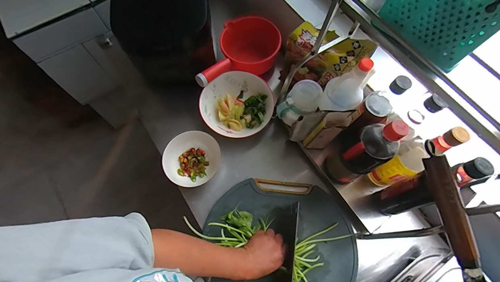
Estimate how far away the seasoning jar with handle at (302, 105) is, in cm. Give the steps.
Edge pixels: (317, 82), (284, 123)
Real size ~ 13.1 cm
Apparent size = sqrt((317 - 284)**2 + (123 - 82)**2) = 53 px
Focal length ~ 230 px
Distance = focal length * real size / apparent size = 230 * 13.1 / 53 = 56.8 cm
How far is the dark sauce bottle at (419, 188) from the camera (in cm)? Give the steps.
Edge pixels: (377, 209), (489, 161)
Real size ~ 24.6 cm
Apparent size = sqrt((489 - 377)**2 + (209 - 161)**2) = 122 px
Distance = focal length * real size / apparent size = 230 * 24.6 / 122 = 46.4 cm
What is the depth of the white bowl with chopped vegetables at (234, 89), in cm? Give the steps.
Edge pixels: (198, 103), (275, 103)
Real size ~ 21.4 cm
Apparent size = 275 - 198 = 77 px
Distance = focal length * real size / apparent size = 230 * 21.4 / 77 = 63.9 cm
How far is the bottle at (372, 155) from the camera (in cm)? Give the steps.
Edge pixels: (327, 173), (407, 124)
Real size ~ 20.2 cm
Apparent size = sqrt((407 - 327)**2 + (173 - 124)**2) = 94 px
Distance = focal length * real size / apparent size = 230 * 20.2 / 94 = 49.4 cm
